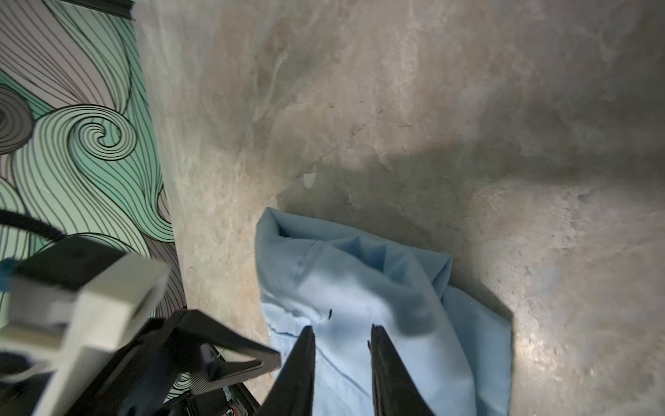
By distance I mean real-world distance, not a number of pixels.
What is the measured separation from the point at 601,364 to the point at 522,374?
3.6 centimetres

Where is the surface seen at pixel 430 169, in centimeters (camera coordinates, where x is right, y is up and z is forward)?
(5.6, 2.1, 14.8)

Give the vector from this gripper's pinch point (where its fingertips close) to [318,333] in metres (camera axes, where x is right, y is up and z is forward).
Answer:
(-0.019, -0.049, 0.099)

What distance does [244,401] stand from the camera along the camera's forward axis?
45.6 cm

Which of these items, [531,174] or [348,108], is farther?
[348,108]

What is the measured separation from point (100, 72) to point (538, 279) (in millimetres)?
824

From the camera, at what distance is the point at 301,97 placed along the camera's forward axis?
21.2 centimetres

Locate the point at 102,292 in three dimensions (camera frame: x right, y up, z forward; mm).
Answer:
(-100, -34, 97)

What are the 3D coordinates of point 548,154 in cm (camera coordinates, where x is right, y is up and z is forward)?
(9.8, 2.2, 11.1)

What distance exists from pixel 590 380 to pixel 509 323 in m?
0.037

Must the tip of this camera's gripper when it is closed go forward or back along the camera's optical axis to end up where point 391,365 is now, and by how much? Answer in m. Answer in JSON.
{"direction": "back", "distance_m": 0.023}

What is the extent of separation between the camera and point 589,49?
0.096 meters

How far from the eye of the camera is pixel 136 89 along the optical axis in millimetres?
572

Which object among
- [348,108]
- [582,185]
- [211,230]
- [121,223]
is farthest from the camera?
[121,223]

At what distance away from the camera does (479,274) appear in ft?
0.458

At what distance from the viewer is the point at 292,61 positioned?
0.212 meters

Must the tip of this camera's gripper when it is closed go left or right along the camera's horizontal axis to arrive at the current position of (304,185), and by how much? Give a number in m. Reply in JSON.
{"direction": "left", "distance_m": 0.035}

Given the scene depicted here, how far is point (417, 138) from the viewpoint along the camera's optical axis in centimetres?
14.9

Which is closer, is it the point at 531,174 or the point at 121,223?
the point at 531,174

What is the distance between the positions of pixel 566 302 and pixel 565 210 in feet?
0.144

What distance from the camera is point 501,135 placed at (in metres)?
0.121

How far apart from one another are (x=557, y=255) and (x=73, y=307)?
215mm

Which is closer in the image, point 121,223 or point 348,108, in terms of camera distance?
point 348,108

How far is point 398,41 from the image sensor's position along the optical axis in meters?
0.147

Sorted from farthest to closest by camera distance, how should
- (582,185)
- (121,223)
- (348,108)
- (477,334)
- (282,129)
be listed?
(121,223) > (282,129) > (348,108) > (477,334) > (582,185)

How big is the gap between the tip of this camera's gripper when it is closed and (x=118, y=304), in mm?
96

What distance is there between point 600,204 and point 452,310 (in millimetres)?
88
